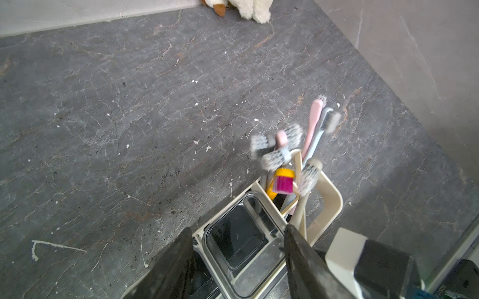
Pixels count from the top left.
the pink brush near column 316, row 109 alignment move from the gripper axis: 6.6 cm right, 4.8 cm up.
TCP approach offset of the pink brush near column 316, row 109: 7.7 cm.
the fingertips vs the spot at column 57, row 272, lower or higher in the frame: Higher.
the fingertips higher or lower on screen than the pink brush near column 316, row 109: Lower.
